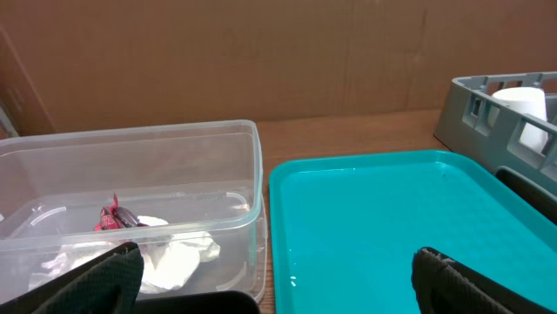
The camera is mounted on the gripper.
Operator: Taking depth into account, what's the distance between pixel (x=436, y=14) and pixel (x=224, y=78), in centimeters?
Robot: 43.1 cm or so.
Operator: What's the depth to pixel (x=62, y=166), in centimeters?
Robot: 35.2 cm from the camera.
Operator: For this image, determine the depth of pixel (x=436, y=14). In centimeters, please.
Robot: Somewhere near 53.7 cm.
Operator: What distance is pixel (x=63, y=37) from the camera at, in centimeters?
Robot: 53.3 cm, roughly.
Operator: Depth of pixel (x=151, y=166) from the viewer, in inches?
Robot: Maybe 14.6 in.
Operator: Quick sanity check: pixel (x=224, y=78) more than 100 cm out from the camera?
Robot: No.
